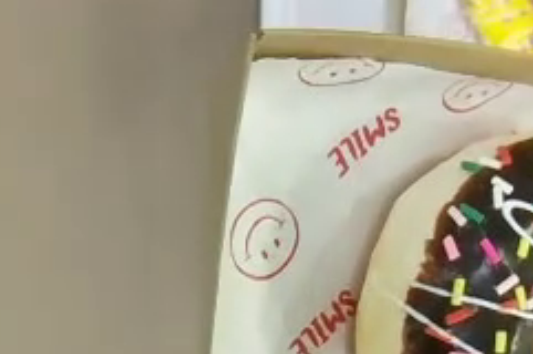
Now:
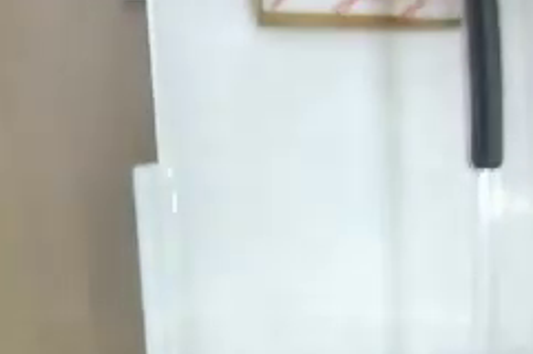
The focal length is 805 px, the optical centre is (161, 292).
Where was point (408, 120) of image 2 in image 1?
hidden
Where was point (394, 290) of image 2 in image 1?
hidden
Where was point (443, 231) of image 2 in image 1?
out of view
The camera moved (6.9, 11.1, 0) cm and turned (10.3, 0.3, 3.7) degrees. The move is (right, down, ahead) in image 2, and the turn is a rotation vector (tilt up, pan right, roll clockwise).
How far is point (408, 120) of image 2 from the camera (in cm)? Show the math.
Match in image 1: hidden, so can't triangulate
Estimated depth ≈ 48.1 cm
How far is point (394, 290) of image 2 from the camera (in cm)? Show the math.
Match in image 1: hidden, so can't triangulate
Estimated depth ≈ 50.7 cm
